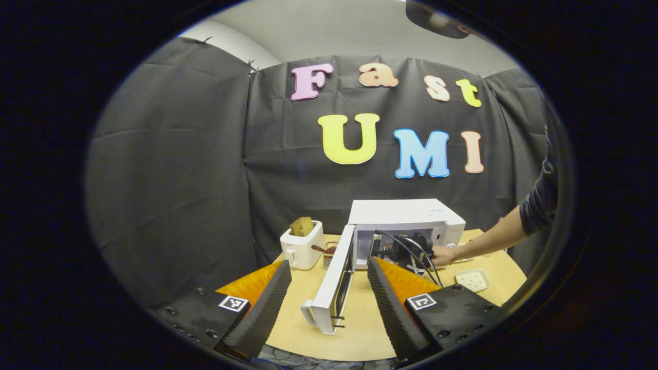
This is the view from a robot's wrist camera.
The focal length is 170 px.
**Compute the depth of the white microwave at (406, 213) in camera coordinates.
(A) 138.2 cm
(B) 88.1 cm
(C) 56.2 cm
(D) 35.8 cm**
C

**How much deeper does the point at (286, 205) sit in the image than the point at (197, 142)?
(A) 61.4 cm
(B) 38.9 cm**
B

**What's the camera depth reading for the white toaster at (302, 249)?
(A) 58.9 cm
(B) 36.3 cm
(C) 95.6 cm**
A

**Please report the distance between the lens and the point at (370, 165).
(A) 87.8 cm
(B) 148.4 cm
(C) 250.7 cm**
A

**How far apart, point to point, are the point at (296, 296) and the white toaster at (302, 249)?
(A) 21.9 cm
(B) 14.1 cm**
A

**please estimate depth for the point at (296, 255)
(A) 31.4 cm
(B) 60.2 cm
(C) 115.7 cm**
B

**What is the depth separation between the point at (296, 296) and the point at (202, 173), the farther of the two?
(A) 44.8 cm
(B) 10.9 cm
(C) 28.0 cm
(D) 17.4 cm**
D

